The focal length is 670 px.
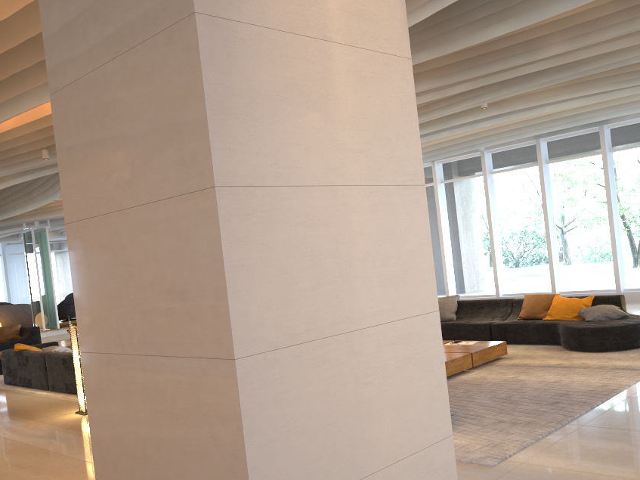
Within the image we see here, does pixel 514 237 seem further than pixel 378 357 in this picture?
Yes

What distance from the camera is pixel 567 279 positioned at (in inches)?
545

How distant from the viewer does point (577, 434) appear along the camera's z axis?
4.99 m

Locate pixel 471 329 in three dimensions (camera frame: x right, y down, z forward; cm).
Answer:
(224, 132, 978)

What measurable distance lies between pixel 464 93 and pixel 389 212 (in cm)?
701

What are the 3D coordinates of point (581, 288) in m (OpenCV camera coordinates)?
(5.46, 1.01, 13.65)

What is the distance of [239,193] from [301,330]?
59 cm

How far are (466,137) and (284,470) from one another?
1251cm

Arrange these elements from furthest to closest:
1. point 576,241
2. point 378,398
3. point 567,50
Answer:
point 576,241 > point 567,50 > point 378,398

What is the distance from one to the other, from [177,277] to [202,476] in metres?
0.79

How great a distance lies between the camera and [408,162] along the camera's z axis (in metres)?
3.22

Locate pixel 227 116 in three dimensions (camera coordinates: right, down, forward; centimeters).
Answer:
(-34, -45, 251)

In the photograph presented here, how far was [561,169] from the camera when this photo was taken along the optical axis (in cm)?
1383

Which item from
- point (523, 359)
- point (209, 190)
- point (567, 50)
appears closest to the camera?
point (209, 190)

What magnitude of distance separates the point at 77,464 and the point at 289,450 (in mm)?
4131

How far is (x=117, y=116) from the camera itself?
9.51 ft

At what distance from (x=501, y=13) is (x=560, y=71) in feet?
8.31

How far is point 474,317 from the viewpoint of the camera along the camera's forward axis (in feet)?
34.1

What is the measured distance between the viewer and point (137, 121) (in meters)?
2.79

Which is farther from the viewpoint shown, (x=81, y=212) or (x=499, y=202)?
(x=499, y=202)

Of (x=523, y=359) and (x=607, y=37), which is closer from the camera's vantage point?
(x=607, y=37)

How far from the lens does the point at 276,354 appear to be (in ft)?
8.39

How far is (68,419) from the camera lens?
7986mm
